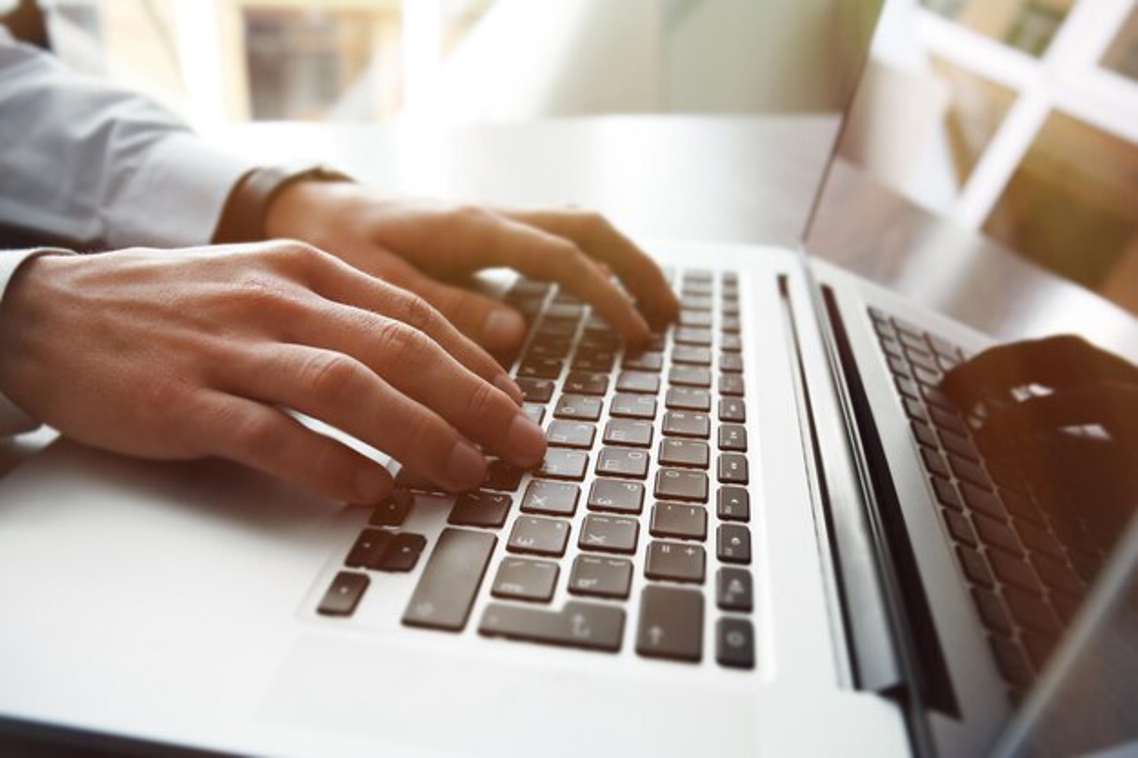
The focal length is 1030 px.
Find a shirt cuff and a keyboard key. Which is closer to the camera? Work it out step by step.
Shirt cuff: pixel (173, 193), depth ~ 46.9 cm
Keyboard key: pixel (557, 624), depth ~ 26.4 cm
Compare the depths: 26.4 < 46.9
Answer: keyboard key
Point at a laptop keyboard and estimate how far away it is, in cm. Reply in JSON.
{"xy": [598, 495], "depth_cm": 31.3}
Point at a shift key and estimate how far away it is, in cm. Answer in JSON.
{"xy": [449, 580], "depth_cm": 27.5}
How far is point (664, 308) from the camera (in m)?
0.452
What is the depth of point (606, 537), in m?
0.294
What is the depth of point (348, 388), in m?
0.306
